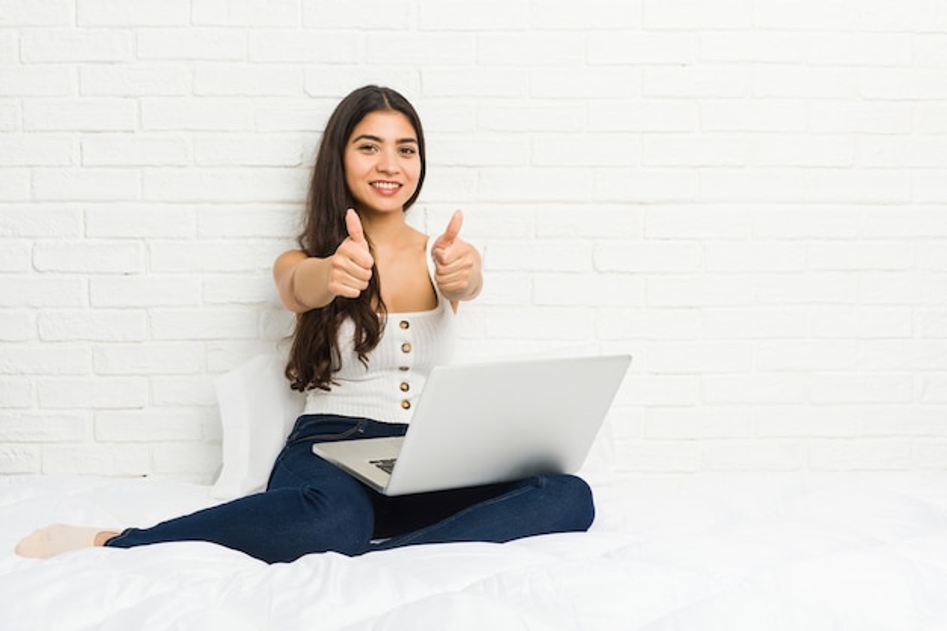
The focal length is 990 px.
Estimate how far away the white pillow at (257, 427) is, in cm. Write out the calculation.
Edges: (259, 355), (255, 493)
Actual size ≈ 29.0 cm
Size in pixels = √((259 - 255)² + (493 - 355)²) = 138 px
Depth = focal length · actual size / size in pixels = 990 · 29.0 / 138 = 208.0 cm
